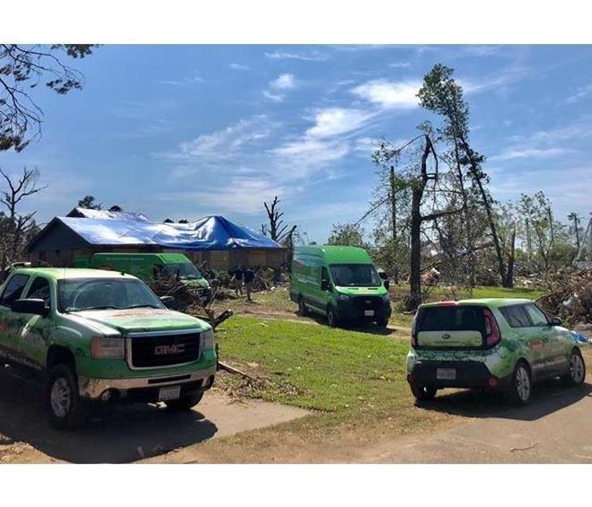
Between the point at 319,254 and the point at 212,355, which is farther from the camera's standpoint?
the point at 319,254

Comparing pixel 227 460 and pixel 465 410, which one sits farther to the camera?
pixel 465 410

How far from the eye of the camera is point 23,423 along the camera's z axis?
280 inches

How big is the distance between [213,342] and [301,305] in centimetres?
1468

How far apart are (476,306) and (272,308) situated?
1564 cm

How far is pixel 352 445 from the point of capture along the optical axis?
685cm

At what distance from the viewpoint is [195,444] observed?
21.8ft

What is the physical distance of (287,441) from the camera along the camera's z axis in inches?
272

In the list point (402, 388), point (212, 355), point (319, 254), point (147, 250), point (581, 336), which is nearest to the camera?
point (212, 355)

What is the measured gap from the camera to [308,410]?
27.2 ft

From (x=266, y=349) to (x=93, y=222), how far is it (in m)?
22.6

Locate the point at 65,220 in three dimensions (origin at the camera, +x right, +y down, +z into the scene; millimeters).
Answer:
(-12806, -1843, 32520)

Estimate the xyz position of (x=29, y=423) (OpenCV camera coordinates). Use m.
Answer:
(-3.25, 2.07, 7.14)

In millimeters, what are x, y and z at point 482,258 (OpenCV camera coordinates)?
(8061, 234, 25443)

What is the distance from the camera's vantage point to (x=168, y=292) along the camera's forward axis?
19.3 m

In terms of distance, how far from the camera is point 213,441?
676 centimetres

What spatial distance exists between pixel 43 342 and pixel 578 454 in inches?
253

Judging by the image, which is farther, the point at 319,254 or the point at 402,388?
the point at 319,254

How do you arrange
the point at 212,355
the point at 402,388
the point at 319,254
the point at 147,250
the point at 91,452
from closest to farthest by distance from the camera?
the point at 91,452, the point at 212,355, the point at 402,388, the point at 319,254, the point at 147,250

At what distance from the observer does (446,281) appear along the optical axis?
2407 centimetres

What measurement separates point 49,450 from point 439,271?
805 inches

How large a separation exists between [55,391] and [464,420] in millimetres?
5379

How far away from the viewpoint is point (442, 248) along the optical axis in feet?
80.5
